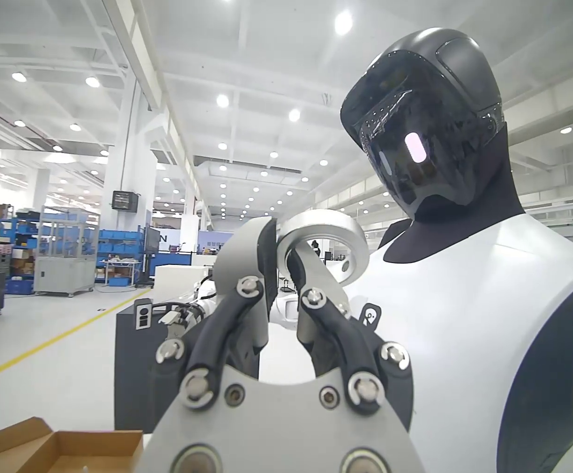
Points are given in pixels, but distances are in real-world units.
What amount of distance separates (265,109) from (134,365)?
5.429m

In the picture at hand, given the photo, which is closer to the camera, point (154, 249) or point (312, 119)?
point (312, 119)

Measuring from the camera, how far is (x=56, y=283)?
4392 mm

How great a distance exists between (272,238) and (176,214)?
322.59 inches

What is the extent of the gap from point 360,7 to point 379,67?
4.593 m

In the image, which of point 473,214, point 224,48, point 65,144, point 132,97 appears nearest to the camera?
point 473,214

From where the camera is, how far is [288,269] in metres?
0.127

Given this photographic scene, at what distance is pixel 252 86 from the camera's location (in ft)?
14.903

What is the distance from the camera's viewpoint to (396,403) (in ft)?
0.204

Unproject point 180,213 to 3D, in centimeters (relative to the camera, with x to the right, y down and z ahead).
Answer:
(-357.4, -78.1, 741.1)

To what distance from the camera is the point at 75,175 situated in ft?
20.140

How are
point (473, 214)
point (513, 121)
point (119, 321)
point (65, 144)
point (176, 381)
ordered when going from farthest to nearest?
point (65, 144)
point (513, 121)
point (119, 321)
point (473, 214)
point (176, 381)

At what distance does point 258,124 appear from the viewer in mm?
5636

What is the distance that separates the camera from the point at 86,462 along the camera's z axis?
441mm

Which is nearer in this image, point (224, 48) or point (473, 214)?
point (473, 214)

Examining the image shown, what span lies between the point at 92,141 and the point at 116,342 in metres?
6.874

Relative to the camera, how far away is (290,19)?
336.2 centimetres

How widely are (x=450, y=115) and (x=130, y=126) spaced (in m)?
6.042

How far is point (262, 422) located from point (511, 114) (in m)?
7.678

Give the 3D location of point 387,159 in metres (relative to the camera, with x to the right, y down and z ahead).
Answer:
(0.137, -0.104, 0.303)

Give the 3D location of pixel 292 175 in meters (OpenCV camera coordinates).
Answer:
(0.214, -2.138, 7.899)

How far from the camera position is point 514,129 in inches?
193.61
